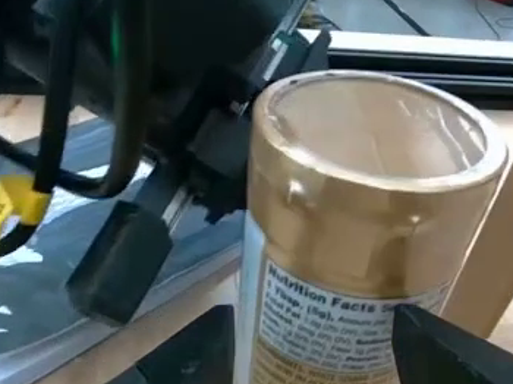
Prompt: i need the depth for the tan-lidded jar
[centimetres]
Response: 10.8 centimetres

Prompt: sideways offset the tan-lidded jar vs gripper
[centimetres]
Response: 0.8 centimetres to the right

